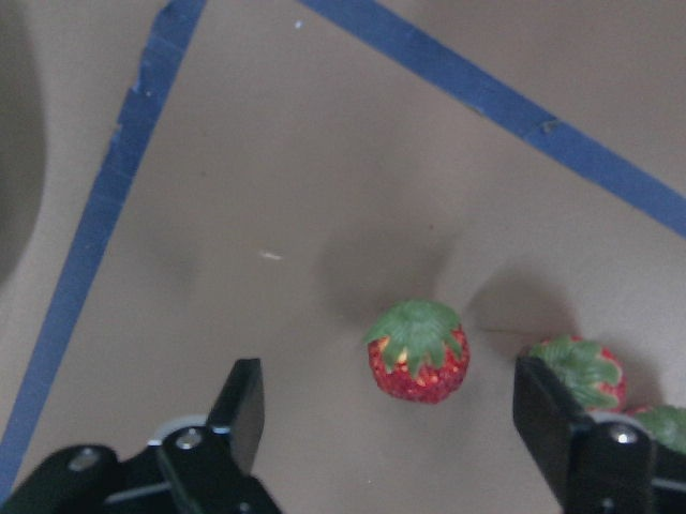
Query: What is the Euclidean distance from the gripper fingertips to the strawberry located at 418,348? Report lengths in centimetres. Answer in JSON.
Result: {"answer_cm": 2.0}
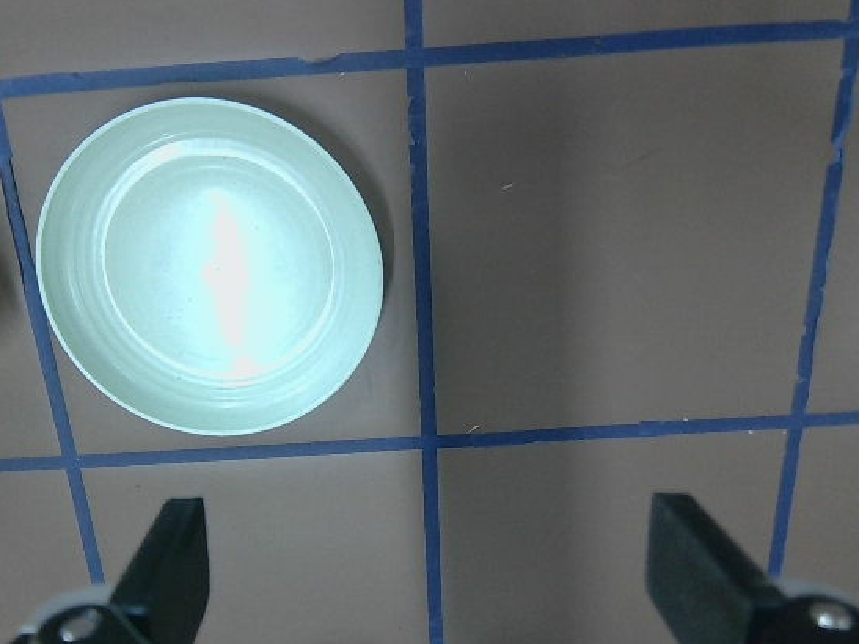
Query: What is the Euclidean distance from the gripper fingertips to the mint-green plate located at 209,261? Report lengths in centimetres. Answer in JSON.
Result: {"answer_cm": 30.6}
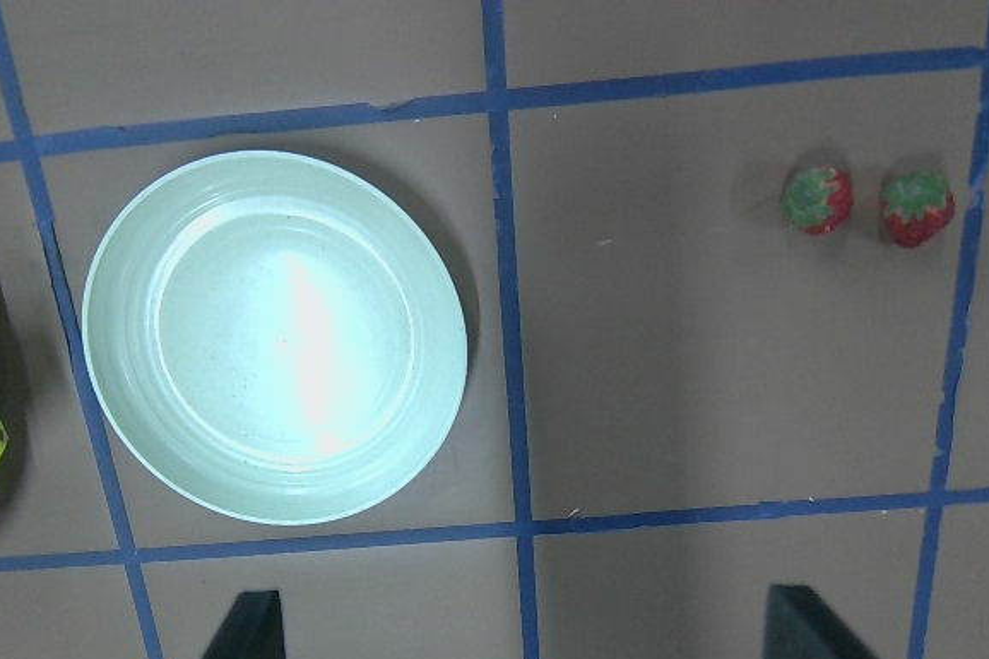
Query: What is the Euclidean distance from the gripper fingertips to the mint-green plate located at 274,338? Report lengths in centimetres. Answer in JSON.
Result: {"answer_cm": 30.1}
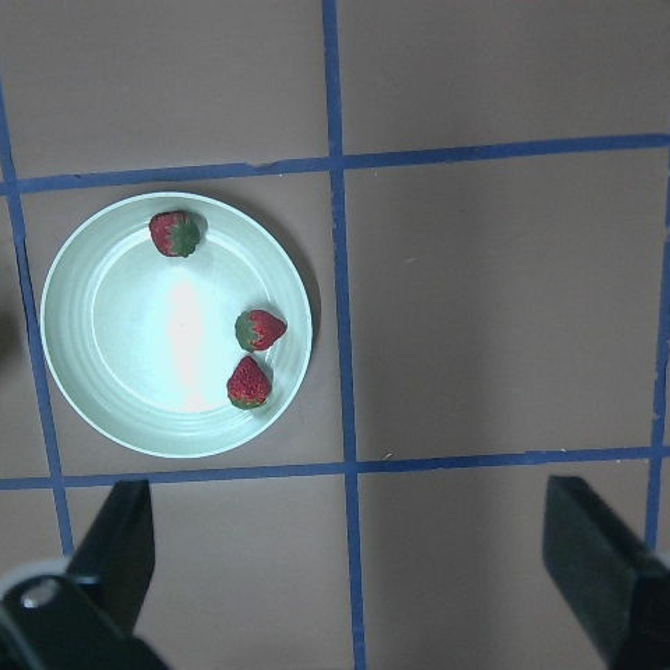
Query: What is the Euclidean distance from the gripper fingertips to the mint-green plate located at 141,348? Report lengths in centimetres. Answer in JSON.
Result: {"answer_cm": 36.1}
